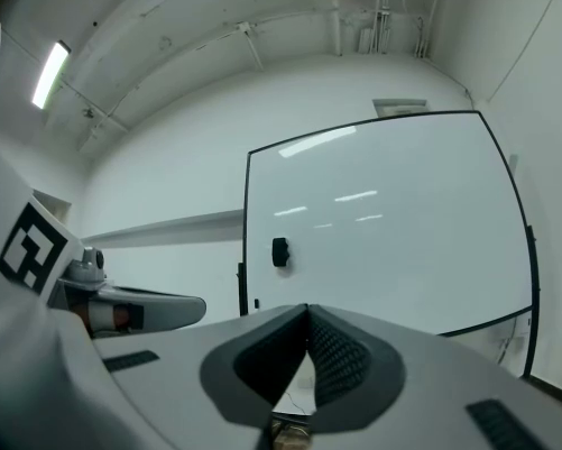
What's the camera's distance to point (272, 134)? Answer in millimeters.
1102 millimeters

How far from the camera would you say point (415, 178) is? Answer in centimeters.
48.6 centimeters

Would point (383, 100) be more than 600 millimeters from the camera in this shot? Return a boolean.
true

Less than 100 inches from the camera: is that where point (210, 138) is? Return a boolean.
true

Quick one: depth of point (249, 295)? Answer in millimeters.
709 millimeters

